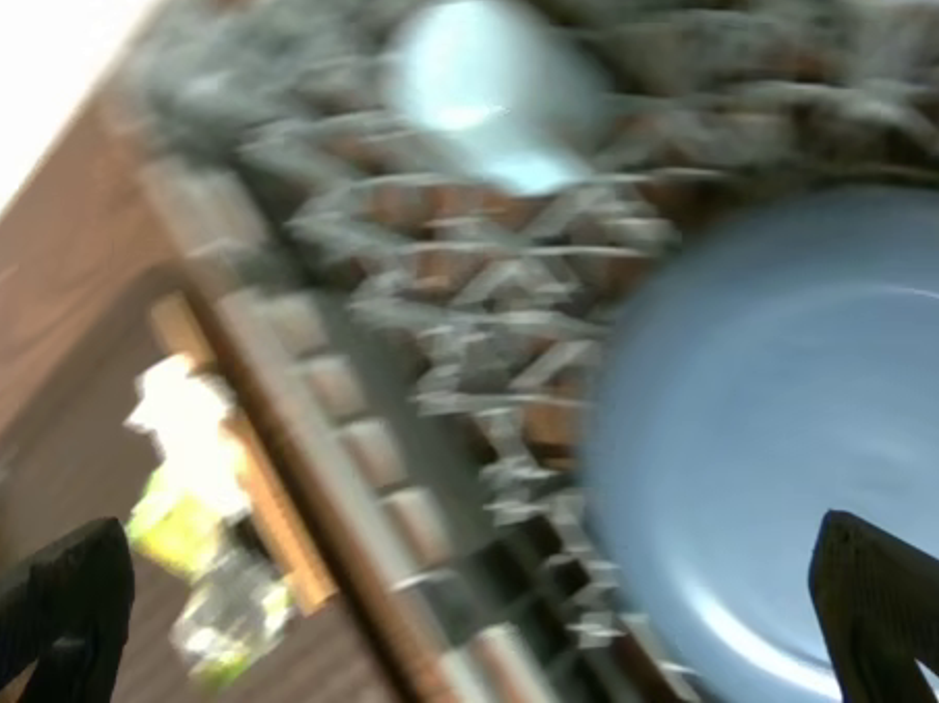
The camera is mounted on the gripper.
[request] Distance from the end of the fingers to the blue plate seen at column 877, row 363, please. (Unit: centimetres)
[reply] approximately 15.8 centimeters
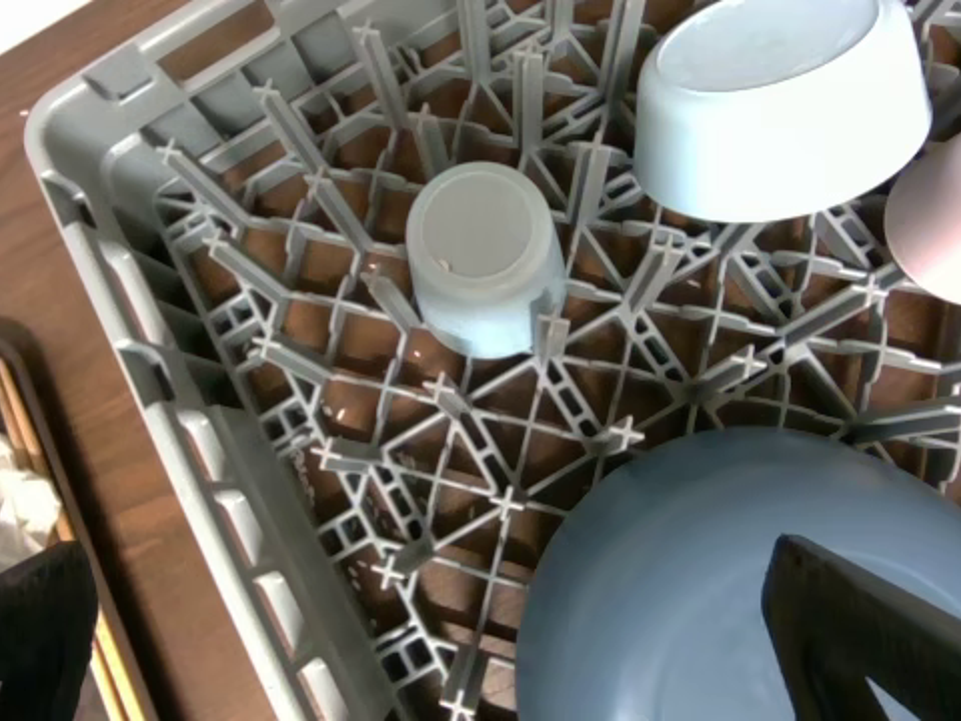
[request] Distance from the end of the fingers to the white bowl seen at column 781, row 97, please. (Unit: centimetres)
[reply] approximately 22.6 centimeters
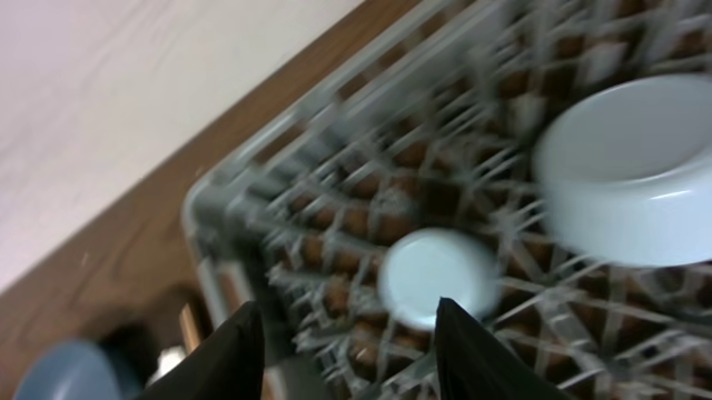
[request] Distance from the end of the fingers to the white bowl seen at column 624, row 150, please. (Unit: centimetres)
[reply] approximately 17.6 centimeters
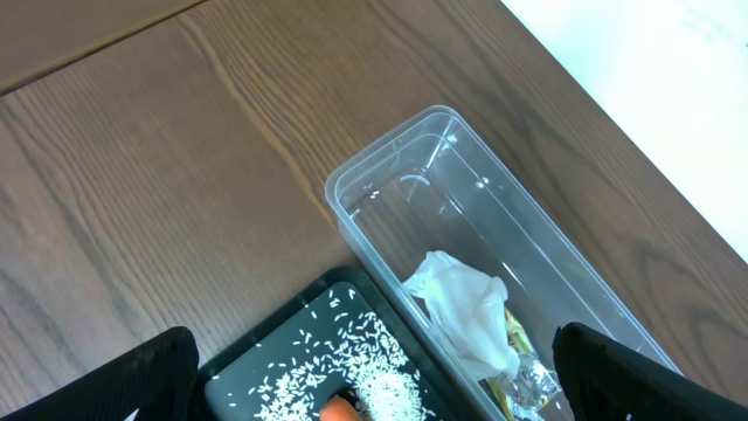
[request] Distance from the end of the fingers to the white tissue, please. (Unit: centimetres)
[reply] approximately 27.8 centimeters
